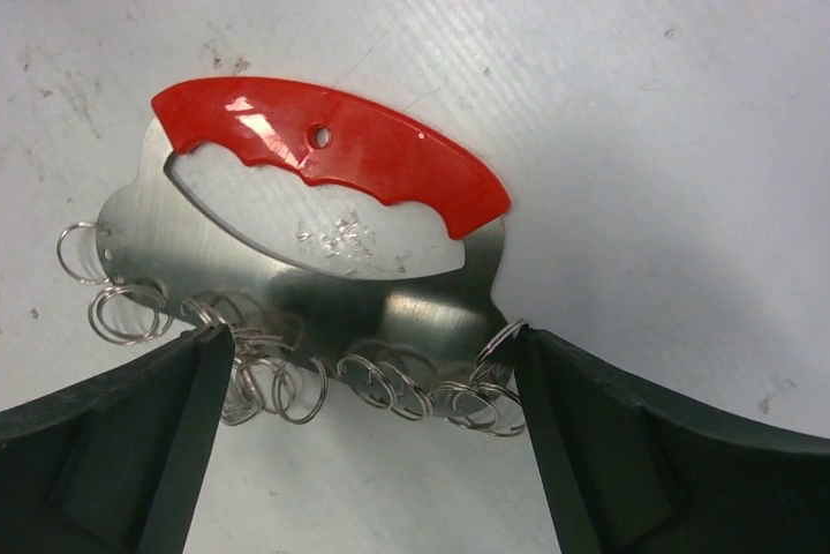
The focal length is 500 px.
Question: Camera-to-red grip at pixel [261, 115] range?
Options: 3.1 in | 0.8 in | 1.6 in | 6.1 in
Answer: 6.1 in

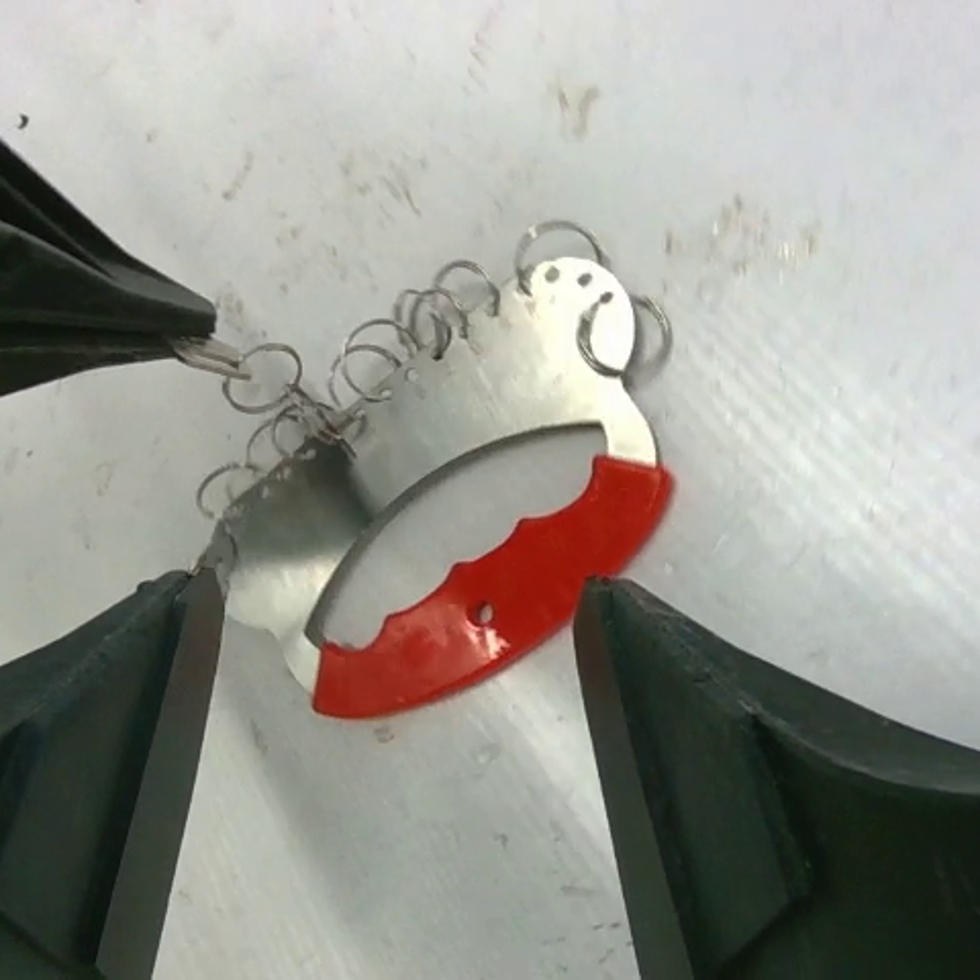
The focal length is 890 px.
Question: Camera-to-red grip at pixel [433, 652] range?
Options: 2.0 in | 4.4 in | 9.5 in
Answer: 9.5 in

